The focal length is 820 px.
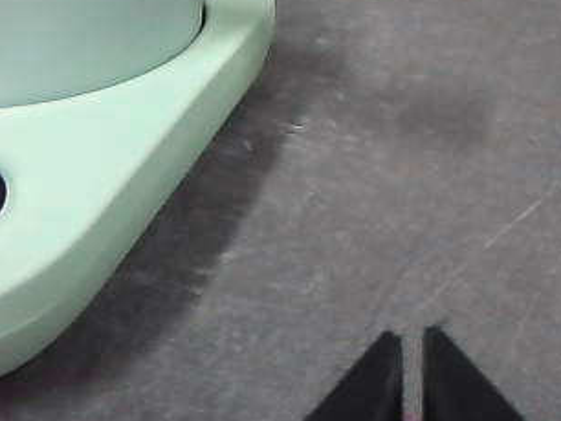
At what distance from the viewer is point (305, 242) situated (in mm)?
325

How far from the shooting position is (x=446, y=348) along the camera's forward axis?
4.48 inches

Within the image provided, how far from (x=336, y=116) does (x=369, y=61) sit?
0.207 ft

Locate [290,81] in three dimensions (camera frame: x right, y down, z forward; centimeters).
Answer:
(0.5, -6.6, 42.5)

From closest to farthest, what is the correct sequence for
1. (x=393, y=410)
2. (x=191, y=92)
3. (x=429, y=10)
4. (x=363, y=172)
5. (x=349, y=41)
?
(x=393, y=410) < (x=191, y=92) < (x=363, y=172) < (x=349, y=41) < (x=429, y=10)

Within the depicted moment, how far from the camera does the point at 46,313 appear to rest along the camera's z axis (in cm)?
24.0

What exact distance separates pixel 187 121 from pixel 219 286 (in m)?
0.060

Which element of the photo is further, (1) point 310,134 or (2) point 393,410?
(1) point 310,134

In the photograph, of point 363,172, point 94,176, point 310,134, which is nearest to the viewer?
point 94,176

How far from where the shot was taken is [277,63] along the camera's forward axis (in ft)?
1.450

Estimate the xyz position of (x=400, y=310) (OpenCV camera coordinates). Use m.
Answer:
(0.043, 0.036, 0.294)

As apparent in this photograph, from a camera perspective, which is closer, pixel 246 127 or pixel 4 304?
pixel 4 304

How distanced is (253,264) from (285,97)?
12.5cm

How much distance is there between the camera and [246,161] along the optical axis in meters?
0.368

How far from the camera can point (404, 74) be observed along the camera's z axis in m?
0.435

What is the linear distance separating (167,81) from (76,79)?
32mm

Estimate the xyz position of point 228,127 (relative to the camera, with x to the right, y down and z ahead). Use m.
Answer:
(-0.024, -0.039, 0.390)

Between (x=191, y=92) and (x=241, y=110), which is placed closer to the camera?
(x=191, y=92)

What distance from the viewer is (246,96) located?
41.4 cm

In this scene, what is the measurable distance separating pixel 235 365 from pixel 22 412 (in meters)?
0.062

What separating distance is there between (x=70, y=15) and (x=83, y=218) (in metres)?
0.078

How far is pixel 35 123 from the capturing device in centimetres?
28.9

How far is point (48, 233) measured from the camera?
9.55 inches
